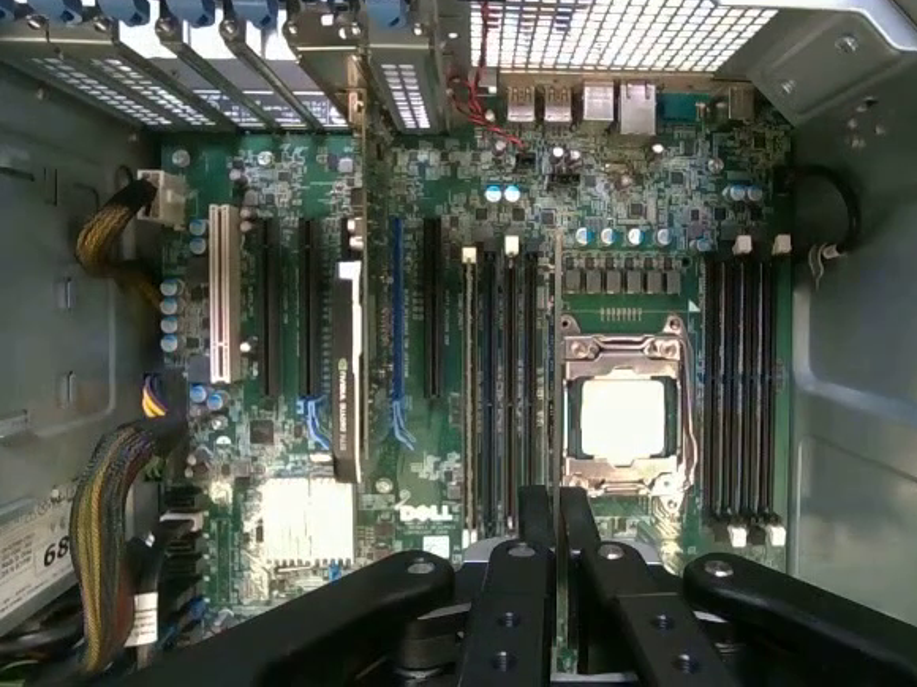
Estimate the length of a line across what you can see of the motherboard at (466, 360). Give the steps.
Physical size ≈ 31.1 cm
Opposite edges: (182, 385), (787, 333)
Apparent size = √((787 − 182)² + (385 − 333)²) = 607 px
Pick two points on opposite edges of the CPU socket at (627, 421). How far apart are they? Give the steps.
Physical size ≈ 8.1 cm
Opposite edges: (626, 336), (628, 494)
Apparent size = √((628 − 626)² + (494 − 336)²) = 158 px
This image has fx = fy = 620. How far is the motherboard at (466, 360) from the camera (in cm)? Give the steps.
Depth = focal length × physical size ÷ apparent size = 620 × 31.1 ÷ 607 = 31.8 cm
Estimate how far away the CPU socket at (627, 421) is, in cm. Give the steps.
Depth = focal length × physical size ÷ apparent size = 620 × 8.1 ÷ 158 = 31.8 cm
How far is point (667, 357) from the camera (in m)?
0.319
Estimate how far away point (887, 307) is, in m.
0.254
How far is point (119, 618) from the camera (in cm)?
24.1
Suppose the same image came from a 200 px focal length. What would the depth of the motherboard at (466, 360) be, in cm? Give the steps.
Depth = focal length × physical size ÷ apparent size = 200 × 31.1 ÷ 607 = 10.2 cm
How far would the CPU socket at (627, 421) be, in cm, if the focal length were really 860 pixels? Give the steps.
Depth = focal length × physical size ÷ apparent size = 860 × 8.1 ÷ 158 = 44.1 cm
